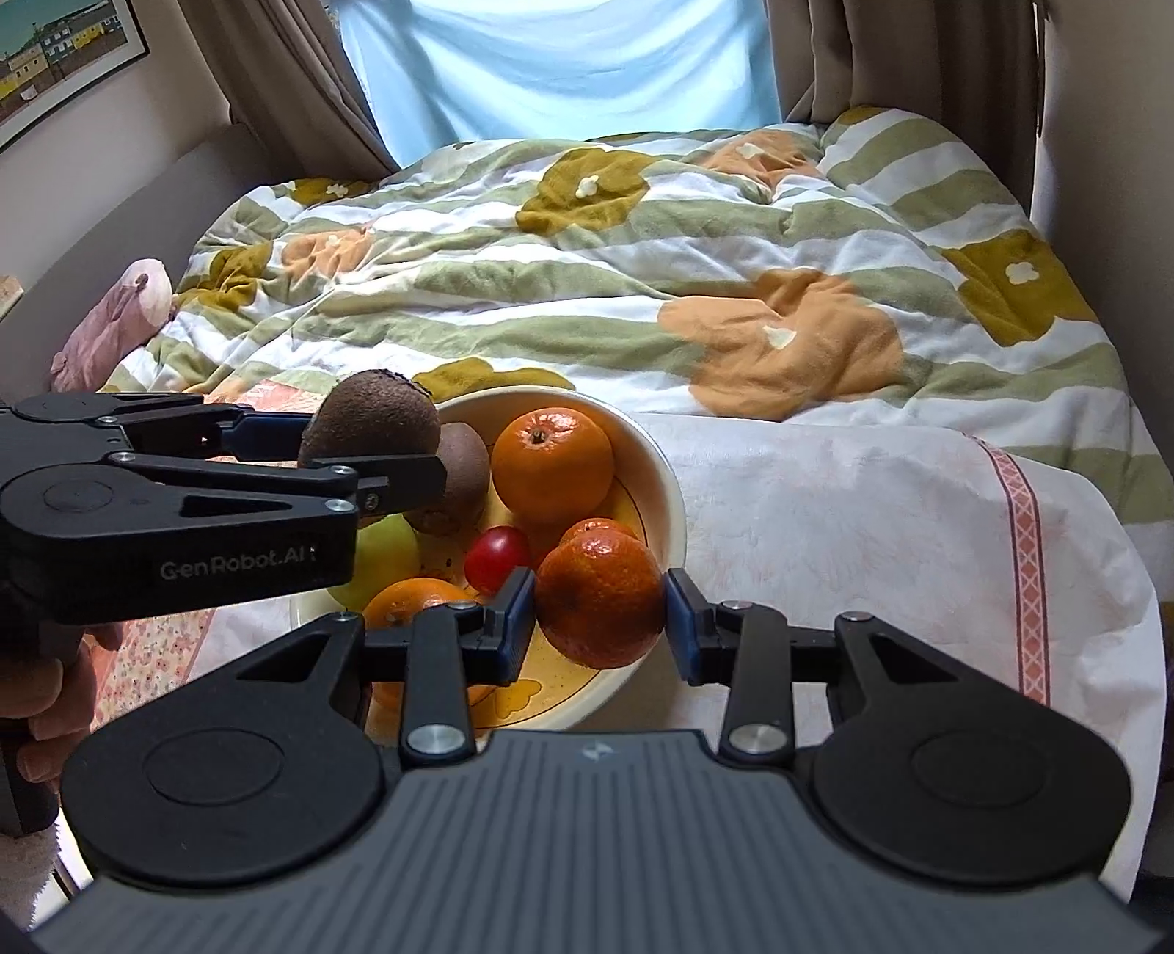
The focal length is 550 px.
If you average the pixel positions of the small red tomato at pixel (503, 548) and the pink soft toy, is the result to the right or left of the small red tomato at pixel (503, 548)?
left

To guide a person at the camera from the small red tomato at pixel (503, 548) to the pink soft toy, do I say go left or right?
left

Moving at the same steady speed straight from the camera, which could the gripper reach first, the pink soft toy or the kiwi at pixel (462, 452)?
the kiwi

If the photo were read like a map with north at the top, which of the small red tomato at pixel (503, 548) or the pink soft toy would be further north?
the pink soft toy

